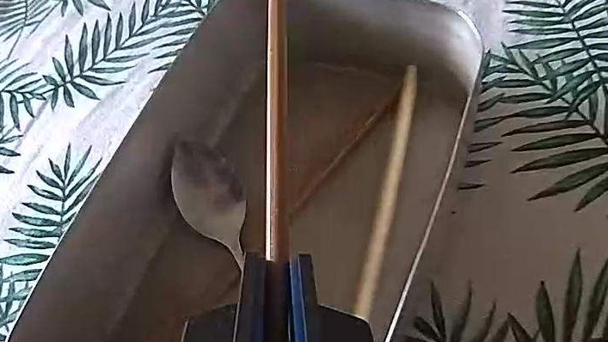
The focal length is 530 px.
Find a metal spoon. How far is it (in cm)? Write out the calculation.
Pixel: (210, 198)
Endpoints: (175, 203), (245, 203)
Apparent span = 245 − 175 = 70 px
Actual span ≈ 3.0 cm
Distance = focal length × actual span / apparent span = 530 × 3.0 / 70 = 22.7 cm
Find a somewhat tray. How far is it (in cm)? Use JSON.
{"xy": [129, 272], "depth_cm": 21.6}
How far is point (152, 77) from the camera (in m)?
0.303
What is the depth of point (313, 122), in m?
0.254
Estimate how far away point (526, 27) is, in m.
0.259
